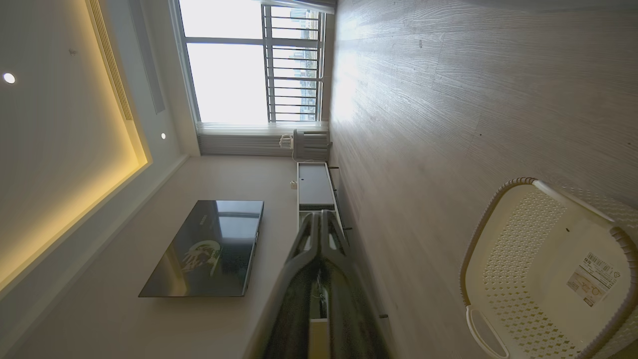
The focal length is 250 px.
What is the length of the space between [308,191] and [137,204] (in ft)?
6.888

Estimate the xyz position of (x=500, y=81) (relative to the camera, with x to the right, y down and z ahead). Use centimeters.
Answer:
(44.4, -23.8, 58.6)

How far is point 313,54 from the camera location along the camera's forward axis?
3439 mm

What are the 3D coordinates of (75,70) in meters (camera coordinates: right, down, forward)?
(-2.379, -1.064, 2.299)

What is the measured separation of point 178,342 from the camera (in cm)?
149.1

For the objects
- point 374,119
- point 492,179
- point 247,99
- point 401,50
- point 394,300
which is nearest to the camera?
point 492,179

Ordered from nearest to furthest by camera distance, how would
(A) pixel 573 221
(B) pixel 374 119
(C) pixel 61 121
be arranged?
(A) pixel 573 221 → (B) pixel 374 119 → (C) pixel 61 121

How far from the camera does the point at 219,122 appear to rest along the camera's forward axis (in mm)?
3875

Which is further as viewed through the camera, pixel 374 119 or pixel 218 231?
pixel 218 231

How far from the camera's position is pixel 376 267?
1627mm

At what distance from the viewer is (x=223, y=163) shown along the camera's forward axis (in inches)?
141.77

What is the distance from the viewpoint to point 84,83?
240.8 cm

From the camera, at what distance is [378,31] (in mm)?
1468

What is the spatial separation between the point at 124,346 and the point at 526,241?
2092 millimetres

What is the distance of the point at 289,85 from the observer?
11.907ft

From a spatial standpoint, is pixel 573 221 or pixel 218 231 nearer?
pixel 573 221

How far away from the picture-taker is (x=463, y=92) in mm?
728

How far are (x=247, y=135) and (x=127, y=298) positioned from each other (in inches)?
97.82

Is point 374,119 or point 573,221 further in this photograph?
point 374,119

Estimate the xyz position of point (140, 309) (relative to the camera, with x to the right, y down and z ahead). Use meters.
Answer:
(-1.237, 0.909, 1.679)

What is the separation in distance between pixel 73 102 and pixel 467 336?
3.424m

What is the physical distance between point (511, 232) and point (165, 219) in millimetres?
2885

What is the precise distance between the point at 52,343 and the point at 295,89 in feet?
11.548
